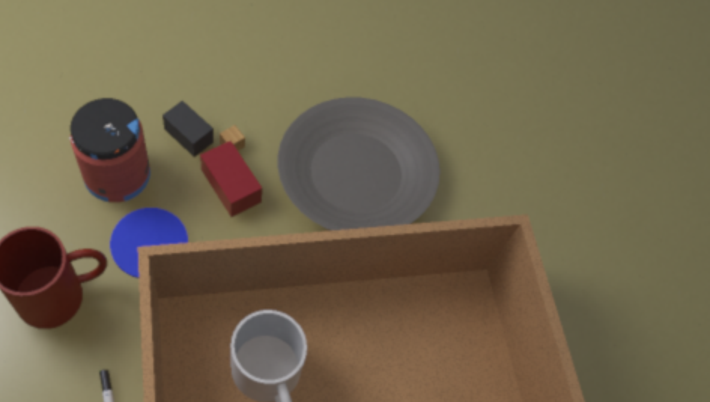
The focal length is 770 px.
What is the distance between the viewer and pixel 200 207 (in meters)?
0.905

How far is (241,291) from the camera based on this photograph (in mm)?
858

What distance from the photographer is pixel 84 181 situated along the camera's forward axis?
2.851ft

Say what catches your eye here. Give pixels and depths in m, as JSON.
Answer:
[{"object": "mug", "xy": [268, 357], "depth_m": 0.822}, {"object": "block", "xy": [230, 178], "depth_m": 0.888}, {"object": "jar", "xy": [110, 149], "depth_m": 0.800}]

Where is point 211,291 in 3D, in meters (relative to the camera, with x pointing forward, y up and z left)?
(0.845, -0.101, 0.161)

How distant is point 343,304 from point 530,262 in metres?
0.206

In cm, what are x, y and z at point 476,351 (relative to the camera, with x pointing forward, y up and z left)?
(86.5, -16.5, -13.1)

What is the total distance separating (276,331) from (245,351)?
0.040 meters

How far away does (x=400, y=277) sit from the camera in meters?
0.895

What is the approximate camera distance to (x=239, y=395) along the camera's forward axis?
802 millimetres

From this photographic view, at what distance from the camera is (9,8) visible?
3.311ft

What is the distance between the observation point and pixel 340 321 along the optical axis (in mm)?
859

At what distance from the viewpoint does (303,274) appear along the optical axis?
84.4cm

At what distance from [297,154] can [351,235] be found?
200 millimetres
